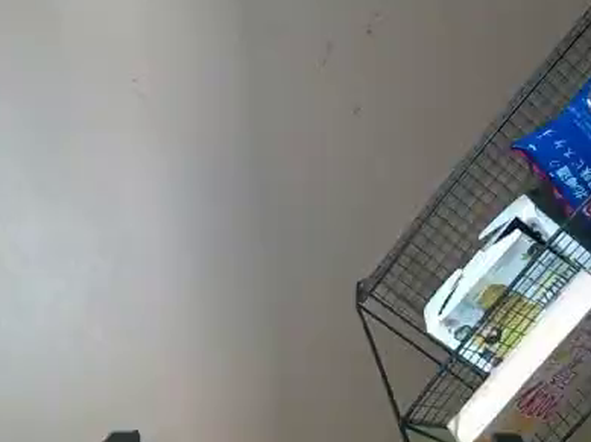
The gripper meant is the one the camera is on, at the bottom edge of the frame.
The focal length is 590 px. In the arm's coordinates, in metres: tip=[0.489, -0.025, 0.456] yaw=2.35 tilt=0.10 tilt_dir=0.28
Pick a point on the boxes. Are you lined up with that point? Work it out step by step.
Boxes: pixel (534, 334)
Going straight down, the gripper lands at: (367, 196)
Gap right in the picture ~ 0.123 m
Gap up in the picture ~ -0.071 m
Picture right, in the arm's axes = (cos(yaw), sin(yaw)) = (cos(2.35), sin(2.35)) = (-0.703, 0.711)
Picture up, in the arm's axes = (-sin(yaw), cos(yaw)) = (-0.711, -0.703)
Move = gap right * picture right + gap up * picture up = 0.123 * (-0.703, 0.711) + (-0.071) * (-0.711, -0.703) = (-0.036, 0.137) m
Goal = tip + move = (0.489, -0.025) + (-0.036, 0.137) = (0.453, 0.112) m
Length of the move = sqrt((-0.036)**2 + 0.137**2) = 0.142 m
Lined up (within 0.02 m)? 0.142 >= 0.02, so no
